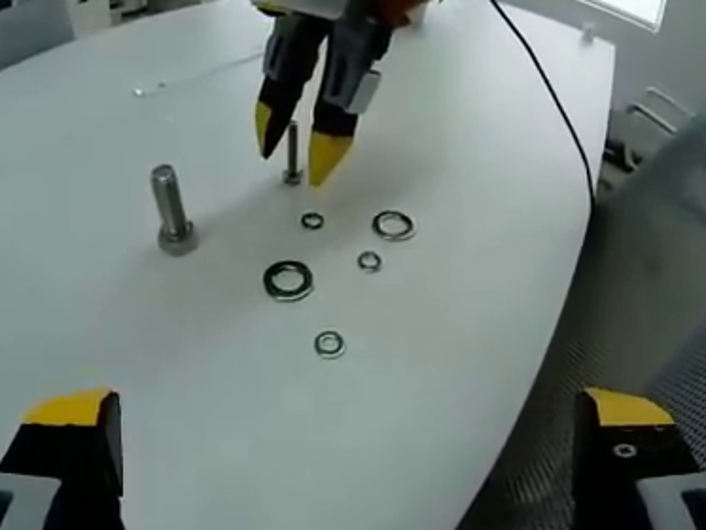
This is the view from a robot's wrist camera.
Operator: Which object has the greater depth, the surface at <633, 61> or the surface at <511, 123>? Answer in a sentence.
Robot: Of the surface at <633, 61> and the surface at <511, 123>, the more distant from the viewpoint is the surface at <633, 61>.
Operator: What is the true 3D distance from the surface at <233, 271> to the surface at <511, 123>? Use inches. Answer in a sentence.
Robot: The 3D distance between the surface at <233, 271> and the surface at <511, 123> comes to 17.5 in.
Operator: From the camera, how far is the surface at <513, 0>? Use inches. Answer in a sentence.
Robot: In this image, the depth of the surface at <513, 0> is roughly 83.5 in.
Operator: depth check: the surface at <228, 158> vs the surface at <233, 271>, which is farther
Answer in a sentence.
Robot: Of the surface at <228, 158> and the surface at <233, 271>, the one sitting further away is the surface at <228, 158>.
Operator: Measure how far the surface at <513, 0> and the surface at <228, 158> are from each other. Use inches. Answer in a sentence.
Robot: The 3D distance between the surface at <513, 0> and the surface at <228, 158> comes to 106.3 in.
